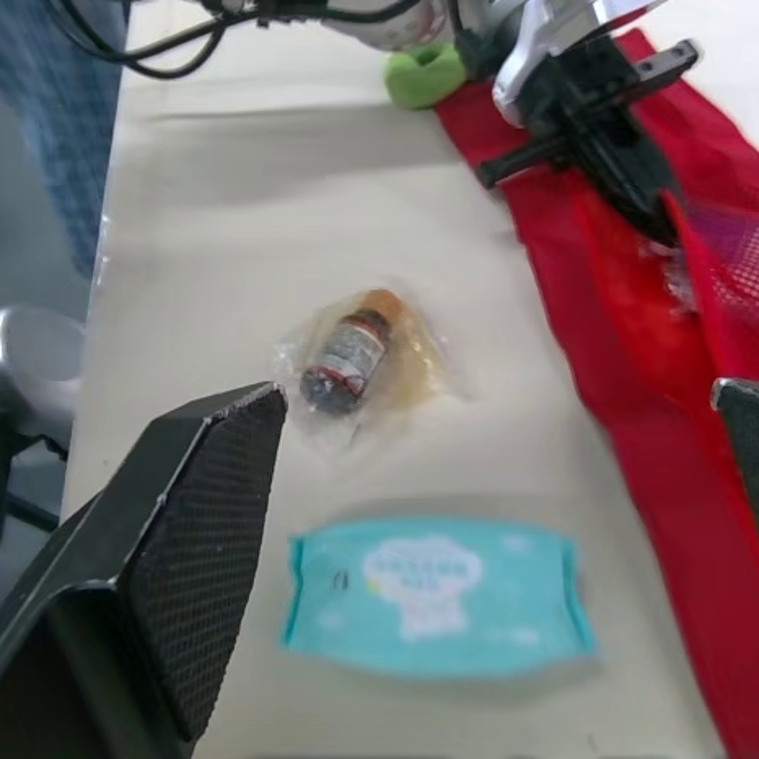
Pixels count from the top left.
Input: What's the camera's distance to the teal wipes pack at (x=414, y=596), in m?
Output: 0.204 m
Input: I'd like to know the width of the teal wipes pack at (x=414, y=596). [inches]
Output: 2.0 in
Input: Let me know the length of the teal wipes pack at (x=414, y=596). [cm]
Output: 9.3 cm
